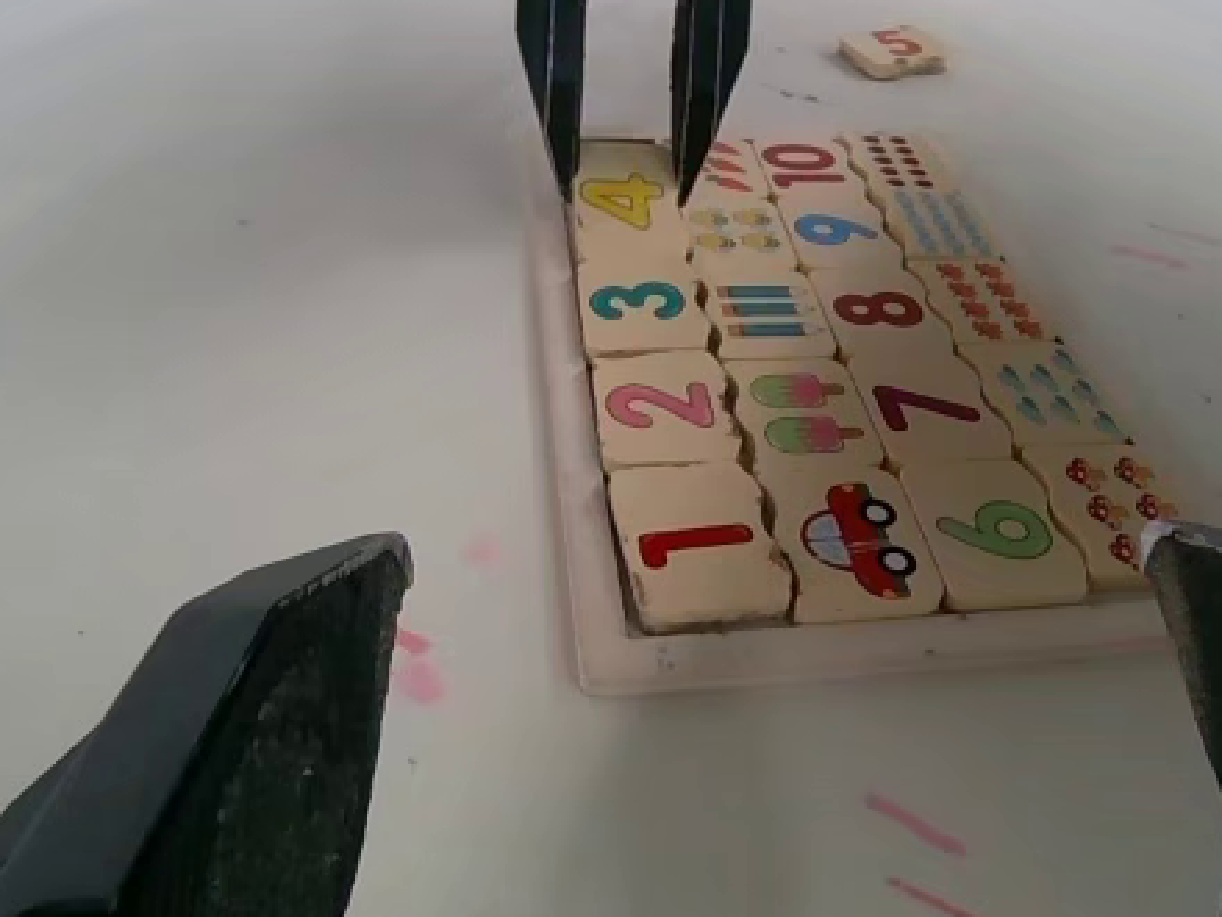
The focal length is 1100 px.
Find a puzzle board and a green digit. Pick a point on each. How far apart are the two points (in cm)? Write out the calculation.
Puzzle board: pixel (879, 426), depth ≈ 22.5 cm
Green digit: pixel (1006, 529), depth ≈ 20.5 cm
Offset in the image plane ≈ 2.8 cm
Depth offset = 22.5 - 20.5 = 2.0 cm
Distance = √(offset in the image plane² + depth offset²) = √(2.8² + 2.0²) = 3.4 cm
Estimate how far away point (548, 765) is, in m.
0.164
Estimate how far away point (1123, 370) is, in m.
0.257
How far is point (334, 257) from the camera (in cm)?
26.1
